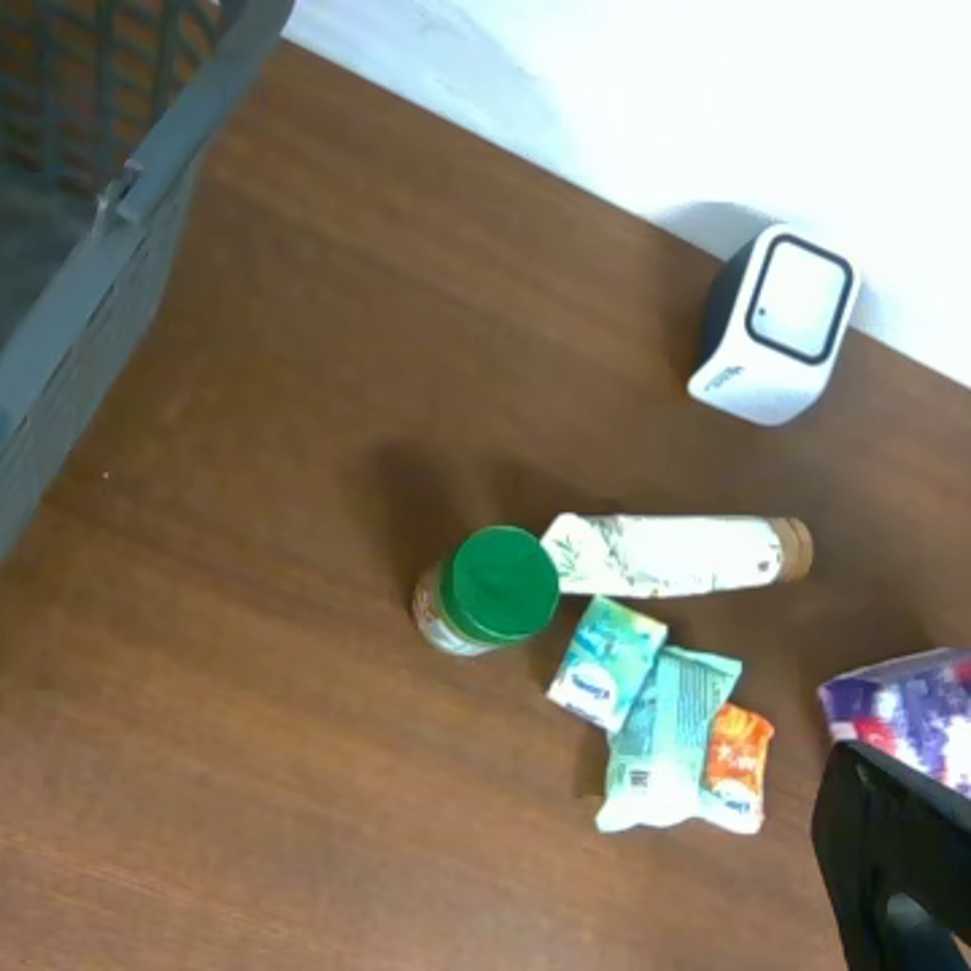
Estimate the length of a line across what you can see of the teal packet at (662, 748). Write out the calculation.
Real span ≈ 11.4 cm
Opposite edges: (641, 823), (692, 650)
Apparent span = √((692 - 641)² + (823 - 650)²) = 180 px
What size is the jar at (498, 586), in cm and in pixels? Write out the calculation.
Real span ≈ 9.2 cm
Opposite edges: (419, 626), (549, 561)
Apparent span = √((549 - 419)² + (626 - 561)²) = 145 px
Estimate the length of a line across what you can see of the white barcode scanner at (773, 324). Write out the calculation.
Real span ≈ 13.8 cm
Opposite edges: (744, 416), (802, 236)
Apparent span = √((802 - 744)² + (416 - 236)²) = 189 px
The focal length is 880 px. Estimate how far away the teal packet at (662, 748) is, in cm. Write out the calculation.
Depth = focal length × real span / apparent span = 880 × 11.4 / 180 = 55.7 cm
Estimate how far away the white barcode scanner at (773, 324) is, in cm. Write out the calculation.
Depth = focal length × real span / apparent span = 880 × 13.8 / 189 = 64.3 cm
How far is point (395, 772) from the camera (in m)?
0.536
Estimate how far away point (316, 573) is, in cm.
56.3
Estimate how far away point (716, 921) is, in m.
0.559
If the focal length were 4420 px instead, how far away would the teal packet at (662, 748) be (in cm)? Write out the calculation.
Depth = focal length × real span / apparent span = 4420 × 11.4 / 180 = 279.9 cm
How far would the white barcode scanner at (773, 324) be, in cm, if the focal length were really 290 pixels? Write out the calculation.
Depth = focal length × real span / apparent span = 290 × 13.8 / 189 = 21.2 cm
